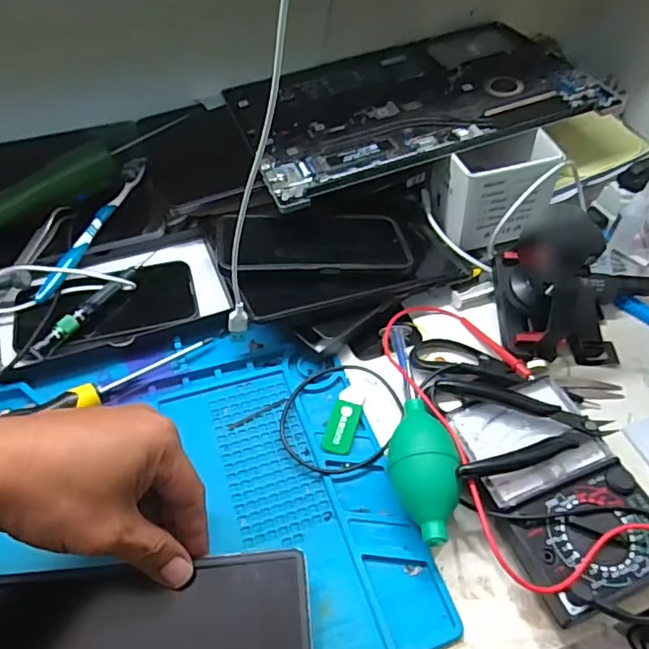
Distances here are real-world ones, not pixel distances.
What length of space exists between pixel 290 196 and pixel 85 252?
19.2 cm

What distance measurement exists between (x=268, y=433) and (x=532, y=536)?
199 mm

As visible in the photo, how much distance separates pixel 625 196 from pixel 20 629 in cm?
67.5

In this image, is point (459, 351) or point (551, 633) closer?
point (551, 633)

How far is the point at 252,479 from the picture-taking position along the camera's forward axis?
1.300 feet

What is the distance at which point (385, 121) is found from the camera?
54.6cm

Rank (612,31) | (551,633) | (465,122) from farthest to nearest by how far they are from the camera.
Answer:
(612,31)
(465,122)
(551,633)

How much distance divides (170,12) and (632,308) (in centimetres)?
57.4

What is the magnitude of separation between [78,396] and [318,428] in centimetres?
18.1

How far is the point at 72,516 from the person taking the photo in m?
0.265

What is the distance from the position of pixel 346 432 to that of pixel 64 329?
0.241 m

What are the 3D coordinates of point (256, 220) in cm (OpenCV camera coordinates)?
(-6.5, -10.0, 51.6)

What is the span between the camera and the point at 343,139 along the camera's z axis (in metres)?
0.527

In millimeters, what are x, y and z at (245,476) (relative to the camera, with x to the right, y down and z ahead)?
(-58, 112, 398)

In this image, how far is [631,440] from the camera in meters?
0.432

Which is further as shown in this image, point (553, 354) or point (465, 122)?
point (465, 122)

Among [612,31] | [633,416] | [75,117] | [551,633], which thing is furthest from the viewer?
[612,31]

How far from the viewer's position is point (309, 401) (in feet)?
1.443

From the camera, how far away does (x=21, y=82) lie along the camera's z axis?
0.538 m

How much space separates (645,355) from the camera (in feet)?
1.603

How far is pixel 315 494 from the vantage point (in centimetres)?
39.1

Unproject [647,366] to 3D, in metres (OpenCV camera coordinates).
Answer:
(0.288, 0.038, 0.480)

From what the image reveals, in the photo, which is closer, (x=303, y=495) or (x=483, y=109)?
(x=303, y=495)
